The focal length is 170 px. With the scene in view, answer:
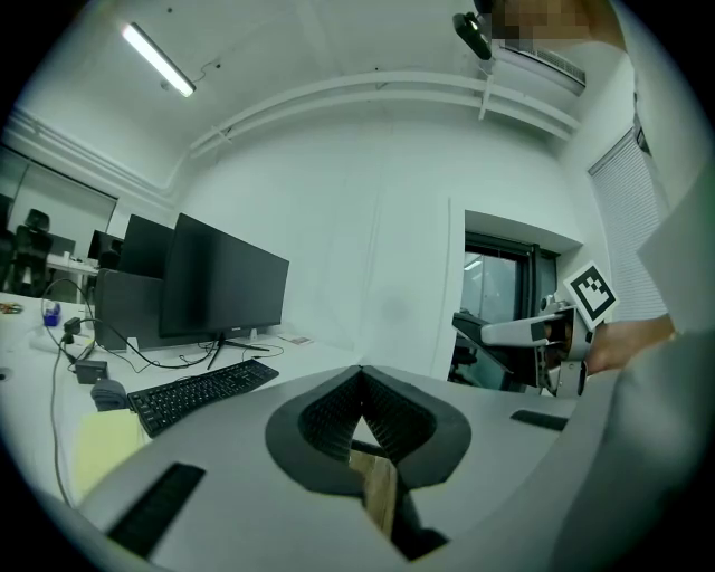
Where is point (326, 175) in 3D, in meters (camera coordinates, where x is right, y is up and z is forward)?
(-0.271, 0.922, 1.261)

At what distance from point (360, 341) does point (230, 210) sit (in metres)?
1.869

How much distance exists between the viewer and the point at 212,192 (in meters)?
1.671

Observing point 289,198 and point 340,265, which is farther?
point 289,198

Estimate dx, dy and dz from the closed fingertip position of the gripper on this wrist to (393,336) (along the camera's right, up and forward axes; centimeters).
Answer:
(19.8, -25.3, 85.4)

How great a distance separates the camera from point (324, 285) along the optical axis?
3.645ft

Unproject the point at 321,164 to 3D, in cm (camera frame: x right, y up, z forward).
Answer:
(-33.7, 107.7, 129.9)

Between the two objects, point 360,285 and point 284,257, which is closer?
point 360,285

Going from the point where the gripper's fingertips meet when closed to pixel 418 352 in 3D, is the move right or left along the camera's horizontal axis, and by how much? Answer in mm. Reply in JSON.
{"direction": "right", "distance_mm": 338}

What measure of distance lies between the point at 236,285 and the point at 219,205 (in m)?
1.828

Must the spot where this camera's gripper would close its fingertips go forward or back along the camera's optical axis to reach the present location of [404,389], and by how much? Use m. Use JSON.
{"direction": "back", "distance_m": 0.037}

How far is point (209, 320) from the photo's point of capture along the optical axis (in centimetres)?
45.4

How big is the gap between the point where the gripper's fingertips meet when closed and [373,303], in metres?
0.919

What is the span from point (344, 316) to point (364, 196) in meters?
0.871

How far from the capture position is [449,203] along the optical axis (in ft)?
3.297

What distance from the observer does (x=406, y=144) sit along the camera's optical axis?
1155mm

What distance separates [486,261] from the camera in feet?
3.904

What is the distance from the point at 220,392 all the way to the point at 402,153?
1.730m

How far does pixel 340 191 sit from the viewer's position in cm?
120.4

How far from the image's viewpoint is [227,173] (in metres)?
1.663

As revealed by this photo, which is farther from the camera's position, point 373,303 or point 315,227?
point 315,227

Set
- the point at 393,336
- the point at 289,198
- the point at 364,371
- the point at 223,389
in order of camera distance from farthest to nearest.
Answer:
the point at 289,198 → the point at 393,336 → the point at 223,389 → the point at 364,371

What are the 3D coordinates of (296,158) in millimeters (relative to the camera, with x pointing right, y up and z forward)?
(-621, 1269, 1389)

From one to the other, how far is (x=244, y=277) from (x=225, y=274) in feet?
0.308

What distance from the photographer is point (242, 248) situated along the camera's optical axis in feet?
1.877

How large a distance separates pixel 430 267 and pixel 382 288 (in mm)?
322

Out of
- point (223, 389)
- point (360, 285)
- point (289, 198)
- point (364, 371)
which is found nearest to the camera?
point (364, 371)
